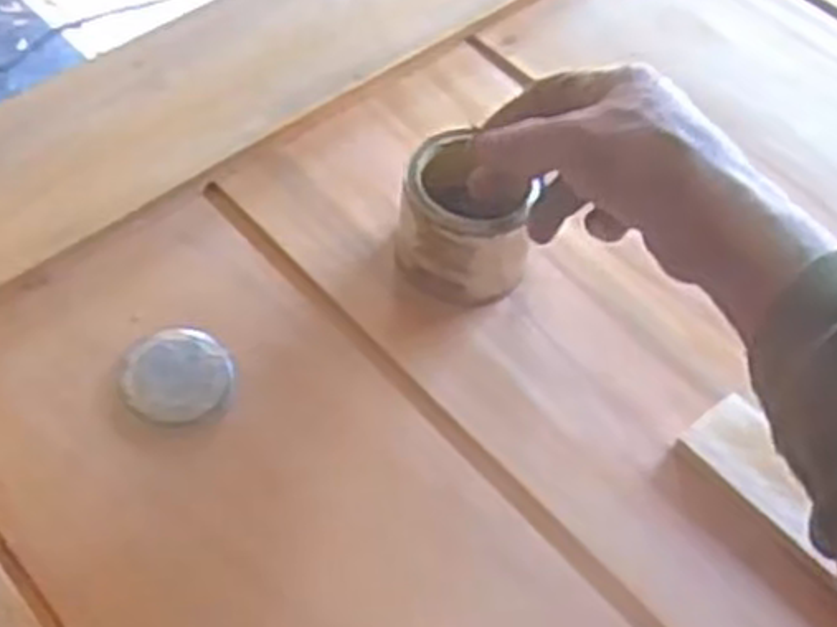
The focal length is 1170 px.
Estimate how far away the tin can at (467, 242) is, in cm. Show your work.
Edges: (468, 127), (468, 306)
Actual size ~ 9.5 cm
Size in the image = 306 - 127 = 179 px
Distance = focal length * actual size / size in the image = 1170 * 9.5 / 179 = 62.1 cm
